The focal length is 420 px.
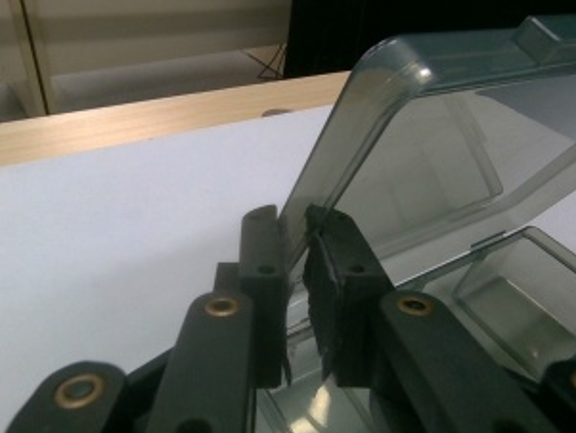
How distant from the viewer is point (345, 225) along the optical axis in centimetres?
9.8

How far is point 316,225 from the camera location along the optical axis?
9.6 centimetres

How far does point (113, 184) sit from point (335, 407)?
20.0cm

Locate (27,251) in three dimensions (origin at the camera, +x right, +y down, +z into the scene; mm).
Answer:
(-148, 20, 224)

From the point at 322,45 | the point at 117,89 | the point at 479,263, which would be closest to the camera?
the point at 479,263

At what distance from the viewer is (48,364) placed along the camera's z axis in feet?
0.592

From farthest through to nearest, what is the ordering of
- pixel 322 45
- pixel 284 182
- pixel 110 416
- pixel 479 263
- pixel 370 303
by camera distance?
1. pixel 322 45
2. pixel 284 182
3. pixel 479 263
4. pixel 370 303
5. pixel 110 416

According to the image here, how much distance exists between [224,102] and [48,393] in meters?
0.418

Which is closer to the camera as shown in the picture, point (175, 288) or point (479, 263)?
point (175, 288)

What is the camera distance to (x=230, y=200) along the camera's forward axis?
0.289 meters

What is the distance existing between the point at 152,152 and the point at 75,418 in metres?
0.288

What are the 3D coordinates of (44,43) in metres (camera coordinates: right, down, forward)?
(-0.749, -0.534, 1.210)

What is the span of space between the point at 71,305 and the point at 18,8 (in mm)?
1286

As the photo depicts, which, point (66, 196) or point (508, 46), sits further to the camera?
point (66, 196)

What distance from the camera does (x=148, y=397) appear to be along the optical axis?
0.202ft

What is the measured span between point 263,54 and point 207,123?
154.7cm

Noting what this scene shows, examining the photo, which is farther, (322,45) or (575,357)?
(322,45)

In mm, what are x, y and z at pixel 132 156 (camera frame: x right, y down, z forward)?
(-119, -46, 309)

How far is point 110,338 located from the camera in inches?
7.70

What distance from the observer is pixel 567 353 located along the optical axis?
240 millimetres

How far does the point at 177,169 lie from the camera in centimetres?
30.5

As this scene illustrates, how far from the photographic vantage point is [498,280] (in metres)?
0.273

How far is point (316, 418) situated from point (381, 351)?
13.4cm
